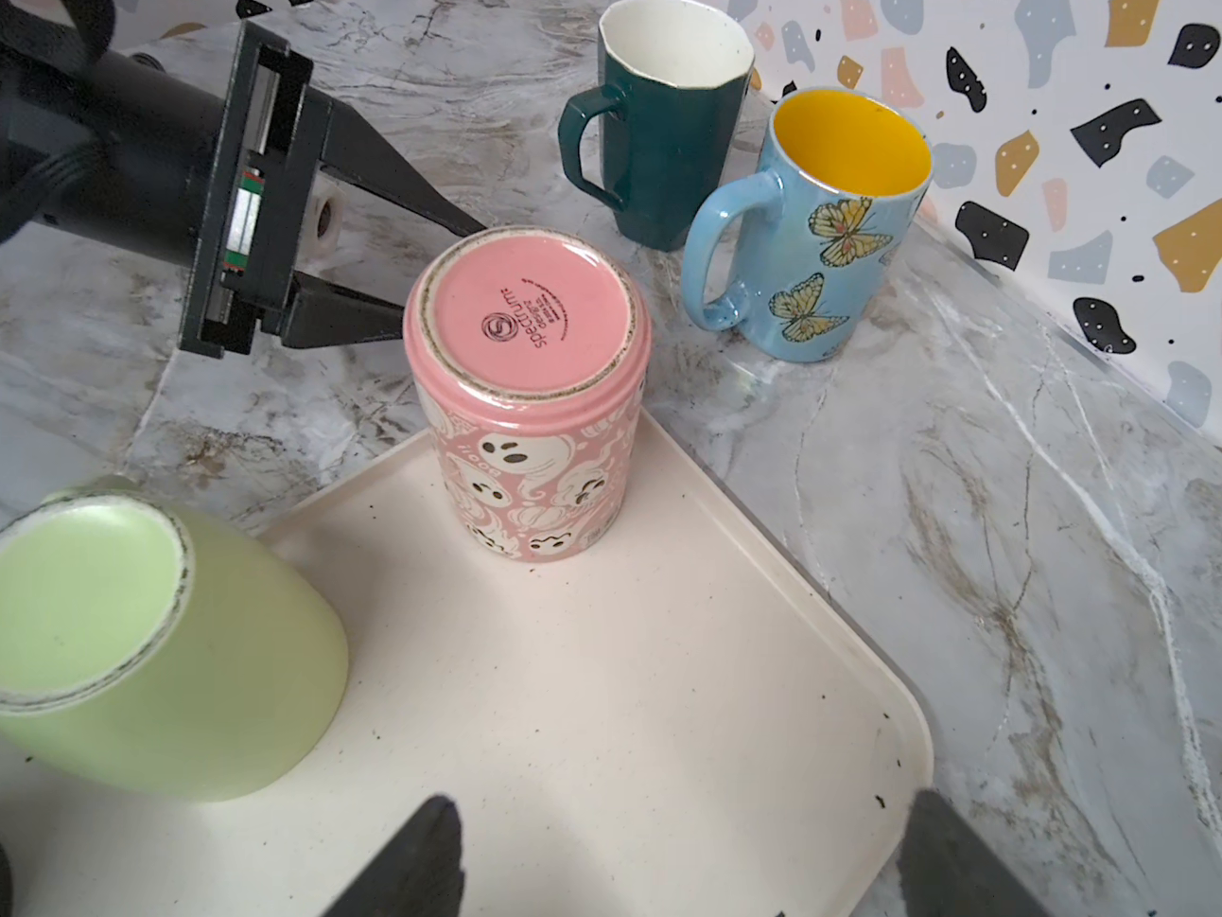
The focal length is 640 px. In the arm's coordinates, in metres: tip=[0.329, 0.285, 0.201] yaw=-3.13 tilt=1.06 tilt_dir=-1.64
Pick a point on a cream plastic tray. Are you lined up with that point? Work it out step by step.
Cream plastic tray: pixel (675, 742)
Going straight down, the gripper lands at: (616, 883)
Error right in the image ≈ 0.023 m
Error up in the image ≈ 0.048 m
Image right, in the arm's axes = (cos(yaw), sin(yaw)) = (cos(-3.13), sin(-3.13)) = (-1.000, -0.012)
Image up, in the arm's axes = (-sin(yaw), cos(yaw)) = (0.012, -1.000)
Move = error right × image right + error up × image up = 0.023 × (-1.000, -0.012) + 0.048 × (0.012, -1.000) = (-0.022, -0.048) m
Target = tip + move = (0.329, 0.285) + (-0.022, -0.048) = (0.307, 0.237) m
Length of the move = √((-0.022)² + (-0.048)²) = 0.053 m
Lined up (within 0.02 m)? 0.053 ≥ 0.02, so no
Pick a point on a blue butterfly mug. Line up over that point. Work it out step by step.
Blue butterfly mug: pixel (827, 205)
Going straight down, the gripper lands at: (616, 883)
Error right in the image ≈ 0.081 m
Error up in the image ≈ 0.246 m
Image right, in the arm's axes = (cos(yaw), sin(yaw)) = (cos(-3.13), sin(-3.13)) = (-1.000, -0.012)
Image up, in the arm's axes = (-sin(yaw), cos(yaw)) = (0.012, -1.000)
Move = error right × image right + error up × image up = 0.081 × (-1.000, -0.012) + 0.246 × (0.012, -1.000) = (-0.078, -0.247) m
Target = tip + move = (0.329, 0.285) + (-0.078, -0.247) = (0.251, 0.038) m
Length of the move = √((-0.078)² + (-0.247)²) = 0.259 m
Already lined up (within 0.02 m)? 0.259 ≥ 0.02, so no
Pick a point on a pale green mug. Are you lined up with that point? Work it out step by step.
Pale green mug: pixel (133, 643)
Going straight down, the gripper lands at: (616, 883)
Error right in the image ≈ -0.134 m
Error up in the image ≈ 0.047 m
Image right, in the arm's axes = (cos(yaw), sin(yaw)) = (cos(-3.13), sin(-3.13)) = (-1.000, -0.012)
Image up, in the arm's axes = (-sin(yaw), cos(yaw)) = (0.012, -1.000)
Move = error right × image right + error up × image up = -0.134 × (-1.000, -0.012) + 0.047 × (0.012, -1.000) = (0.135, -0.045) m
Target = tip + move = (0.329, 0.285) + (0.135, -0.045) = (0.464, 0.240) m
Length of the move = √(0.135² + (-0.045)²) = 0.142 m
Lined up (within 0.02 m)? 0.142 ≥ 0.02, so no
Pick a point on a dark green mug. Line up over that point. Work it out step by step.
Dark green mug: pixel (675, 56)
Going straight down, the gripper lands at: (616, 883)
Error right in the image ≈ 0.011 m
Error up in the image ≈ 0.384 m
Image right, in the arm's axes = (cos(yaw), sin(yaw)) = (cos(-3.13), sin(-3.13)) = (-1.000, -0.012)
Image up, in the arm's axes = (-sin(yaw), cos(yaw)) = (0.012, -1.000)
Move = error right × image right + error up × image up = 0.011 × (-1.000, -0.012) + 0.384 × (0.012, -1.000) = (-0.006, -0.384) m
Target = tip + move = (0.329, 0.285) + (-0.006, -0.384) = (0.323, -0.099) m
Length of the move = √((-0.006)² + (-0.384)²) = 0.384 m
Already lined up (within 0.02 m)? 0.384 ≥ 0.02, so no
